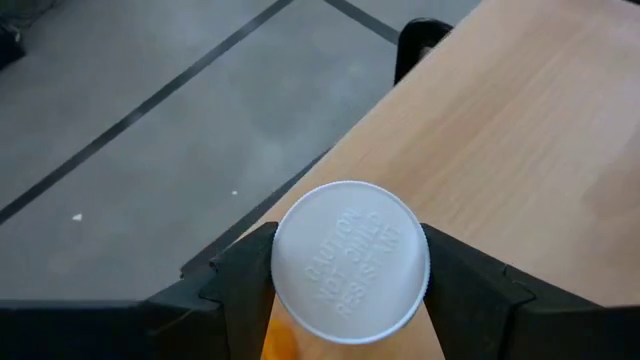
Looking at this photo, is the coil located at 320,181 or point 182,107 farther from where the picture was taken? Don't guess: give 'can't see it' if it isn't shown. can't see it
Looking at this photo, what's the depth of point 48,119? 171.3cm
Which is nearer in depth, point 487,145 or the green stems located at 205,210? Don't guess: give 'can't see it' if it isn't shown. can't see it
